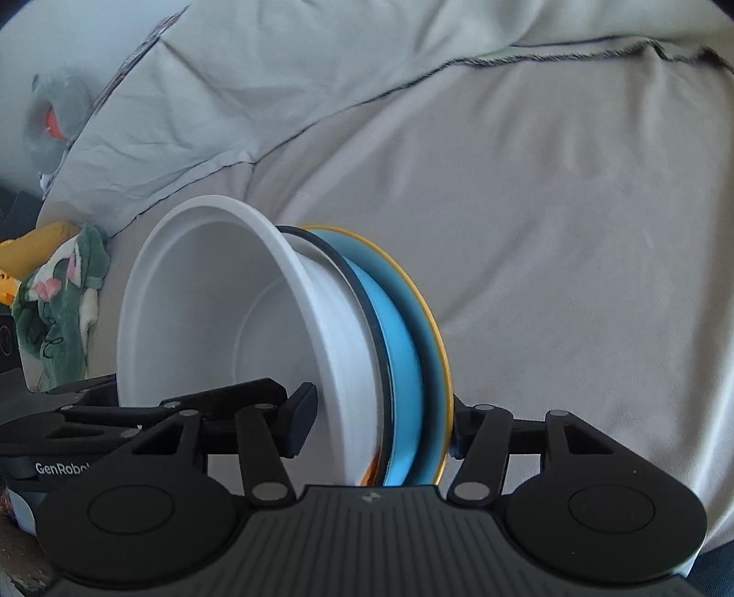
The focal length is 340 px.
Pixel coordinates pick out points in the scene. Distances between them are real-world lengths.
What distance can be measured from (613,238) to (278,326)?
255mm

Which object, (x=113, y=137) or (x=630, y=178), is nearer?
(x=630, y=178)

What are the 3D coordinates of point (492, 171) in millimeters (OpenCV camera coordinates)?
(112, -130, 289)

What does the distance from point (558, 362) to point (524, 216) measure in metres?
0.124

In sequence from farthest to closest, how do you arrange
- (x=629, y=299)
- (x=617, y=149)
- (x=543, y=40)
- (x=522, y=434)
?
(x=543, y=40) > (x=617, y=149) > (x=629, y=299) > (x=522, y=434)

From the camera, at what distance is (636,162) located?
21.9 cm

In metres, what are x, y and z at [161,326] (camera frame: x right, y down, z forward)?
(-0.096, 0.007, 0.135)

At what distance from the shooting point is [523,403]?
227 mm

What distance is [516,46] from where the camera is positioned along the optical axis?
0.322m

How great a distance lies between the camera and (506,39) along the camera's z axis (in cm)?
31.6

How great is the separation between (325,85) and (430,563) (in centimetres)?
55.3

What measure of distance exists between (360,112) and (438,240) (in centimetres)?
24.8

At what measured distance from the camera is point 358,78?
0.411m

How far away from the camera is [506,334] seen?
0.247 metres

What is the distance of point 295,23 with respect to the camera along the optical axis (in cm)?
33.6

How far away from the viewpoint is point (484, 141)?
0.995 feet

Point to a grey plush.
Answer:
(55, 120)

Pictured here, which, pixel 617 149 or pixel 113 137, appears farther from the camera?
pixel 113 137

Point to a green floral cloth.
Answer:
(60, 302)
